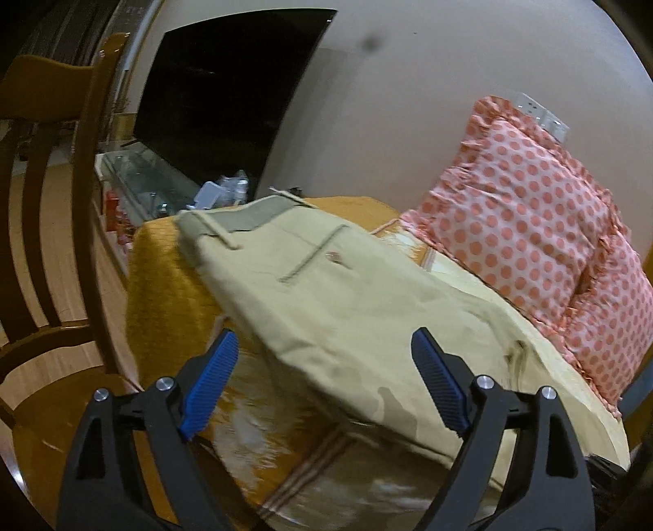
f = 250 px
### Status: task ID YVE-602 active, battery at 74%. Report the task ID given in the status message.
The task ID is YVE-602.

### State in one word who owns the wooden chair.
Unknown; the photo can't show that.

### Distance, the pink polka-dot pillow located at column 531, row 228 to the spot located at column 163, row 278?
roughly 25.6 inches

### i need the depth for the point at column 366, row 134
Looks like 26.6 inches.

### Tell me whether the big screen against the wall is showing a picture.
No, the screen is dark.

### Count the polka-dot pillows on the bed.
Two pillows

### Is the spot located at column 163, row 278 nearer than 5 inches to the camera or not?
No.

